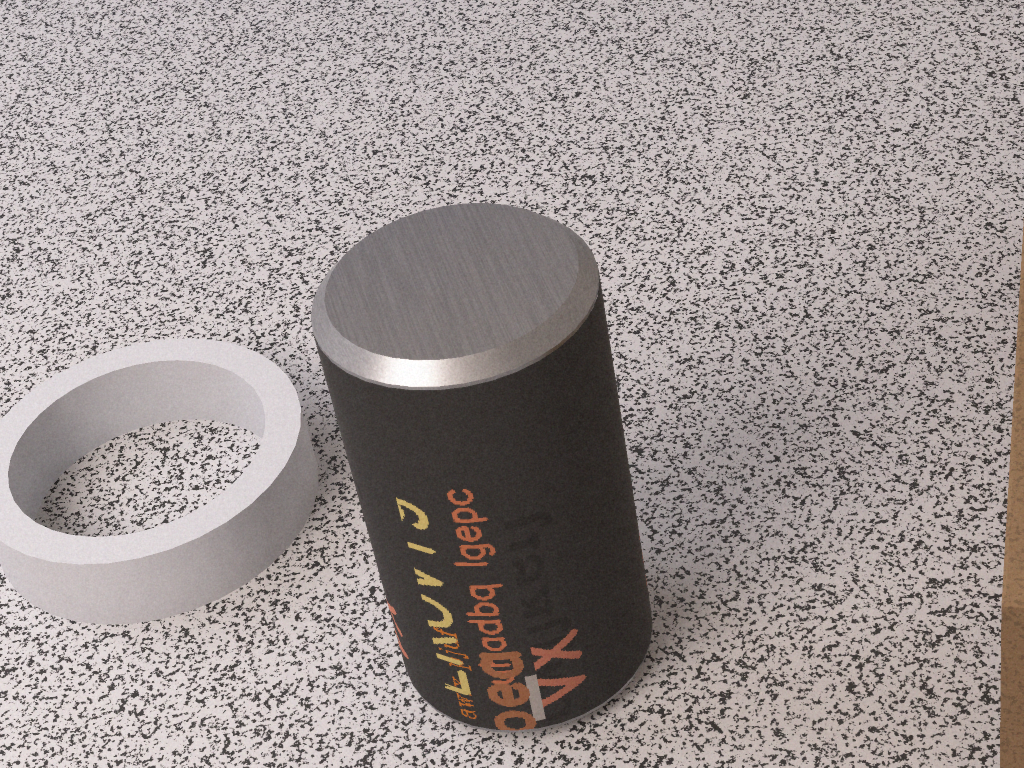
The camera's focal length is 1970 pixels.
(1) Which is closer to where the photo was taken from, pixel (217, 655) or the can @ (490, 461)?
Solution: can @ (490, 461)
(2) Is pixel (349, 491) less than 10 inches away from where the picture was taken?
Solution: No
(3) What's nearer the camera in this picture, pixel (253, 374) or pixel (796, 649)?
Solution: pixel (796, 649)
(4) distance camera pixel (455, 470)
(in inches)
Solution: 17.1
